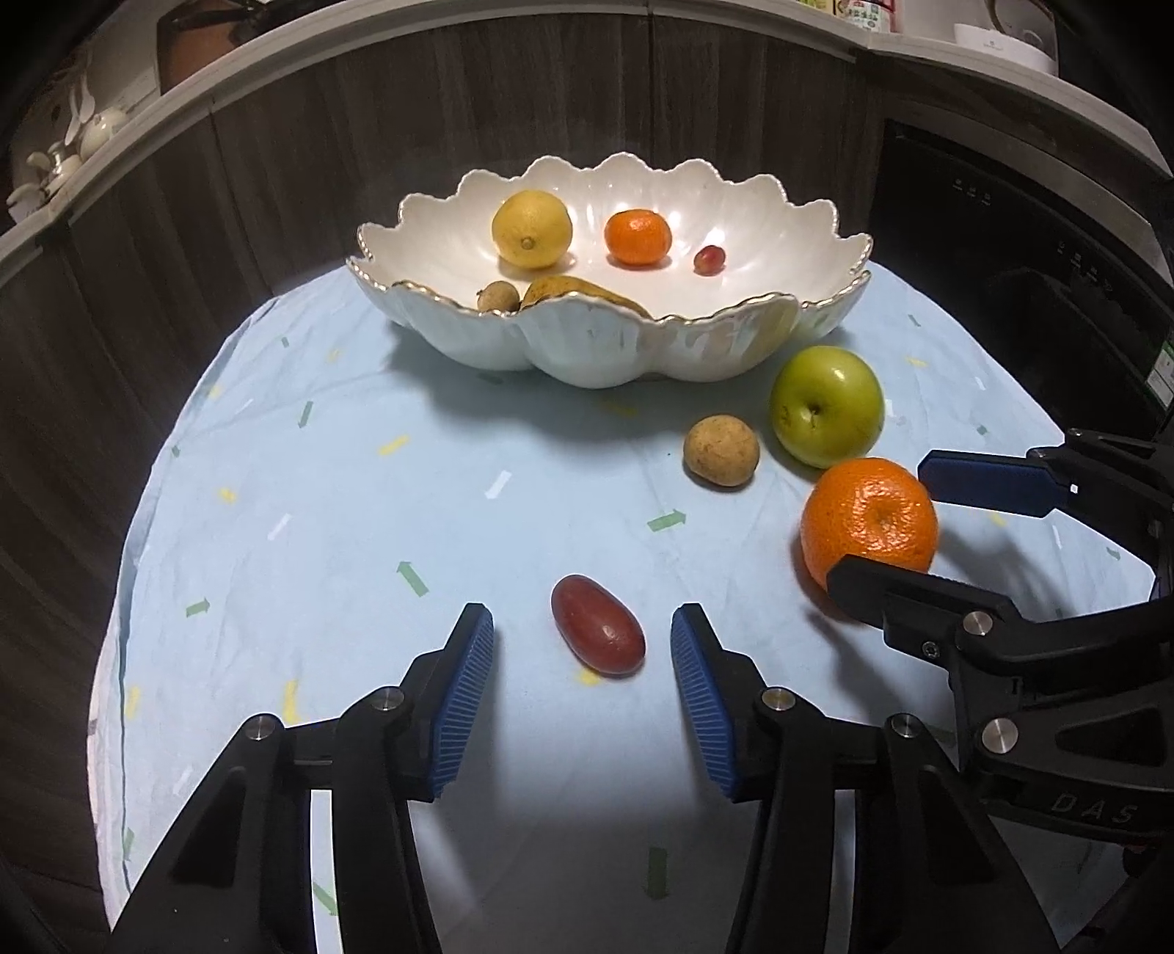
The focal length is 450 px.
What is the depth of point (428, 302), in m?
0.137
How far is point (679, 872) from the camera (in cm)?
8.2
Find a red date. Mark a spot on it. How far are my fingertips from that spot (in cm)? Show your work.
Where the fingertips would meet: pixel (581, 617), depth ≈ 13.1 cm
Red date: pixel (597, 624), depth ≈ 11.6 cm
Forward = object depth - fingertip depth = 11.6 - 13.1 = -1.5 cm
Right of the fingertips ≈ 0.4 cm
Down from the fingertips ≈ -0.2 cm
Distance = sqrt(forward^2 + right^2 + down^2) = sqrt((-1.5)^2 + 0.4^2 + (-0.2)^2) = 1.6 cm
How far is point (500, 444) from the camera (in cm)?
18.1
